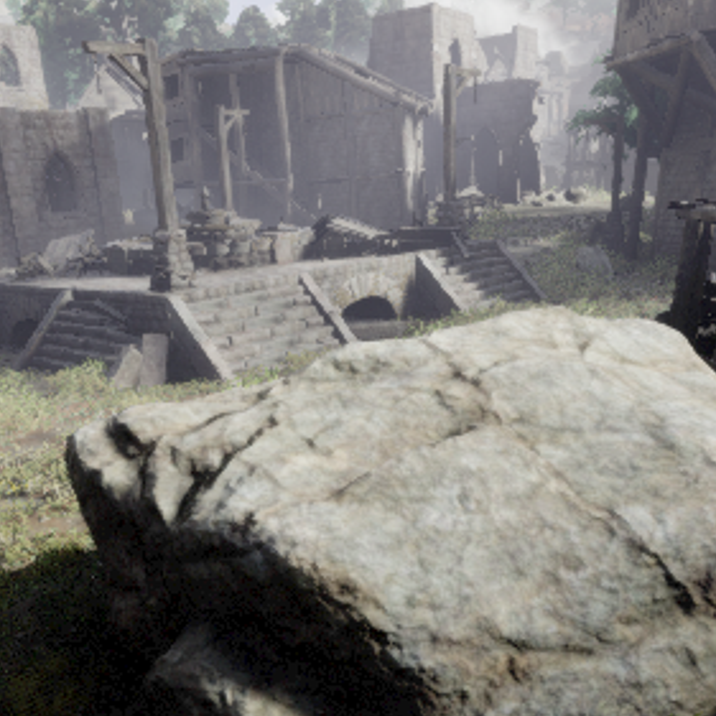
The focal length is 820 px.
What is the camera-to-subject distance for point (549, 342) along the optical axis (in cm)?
760

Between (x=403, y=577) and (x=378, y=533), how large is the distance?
329 millimetres

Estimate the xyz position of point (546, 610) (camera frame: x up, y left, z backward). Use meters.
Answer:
(-1.67, -1.23, -5.22)

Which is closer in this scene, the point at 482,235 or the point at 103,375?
the point at 103,375

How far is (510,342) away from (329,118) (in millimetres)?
35703

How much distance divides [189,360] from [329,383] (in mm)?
9850

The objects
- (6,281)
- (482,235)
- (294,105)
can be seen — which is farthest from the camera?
(294,105)

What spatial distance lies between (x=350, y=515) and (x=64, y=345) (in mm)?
14117

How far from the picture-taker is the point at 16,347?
69.1ft

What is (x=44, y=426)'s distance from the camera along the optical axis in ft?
42.7

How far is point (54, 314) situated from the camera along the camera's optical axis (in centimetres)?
1848

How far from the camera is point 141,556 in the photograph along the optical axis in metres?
5.73

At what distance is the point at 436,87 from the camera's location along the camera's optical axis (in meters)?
53.3

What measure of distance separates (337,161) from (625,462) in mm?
36822

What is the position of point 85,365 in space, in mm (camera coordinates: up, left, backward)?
(-211, 5224, -15417)

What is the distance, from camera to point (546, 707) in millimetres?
4832

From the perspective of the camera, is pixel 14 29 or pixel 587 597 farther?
pixel 14 29

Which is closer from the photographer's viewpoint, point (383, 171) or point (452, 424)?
point (452, 424)

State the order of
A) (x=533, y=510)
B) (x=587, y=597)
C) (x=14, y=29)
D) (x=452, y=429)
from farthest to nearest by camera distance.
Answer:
(x=14, y=29), (x=452, y=429), (x=533, y=510), (x=587, y=597)

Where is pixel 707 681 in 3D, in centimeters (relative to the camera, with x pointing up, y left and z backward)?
(-214, -229, -524)

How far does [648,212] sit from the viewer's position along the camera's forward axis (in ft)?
158

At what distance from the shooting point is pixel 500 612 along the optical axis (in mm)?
5130

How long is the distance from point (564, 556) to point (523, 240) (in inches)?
1355
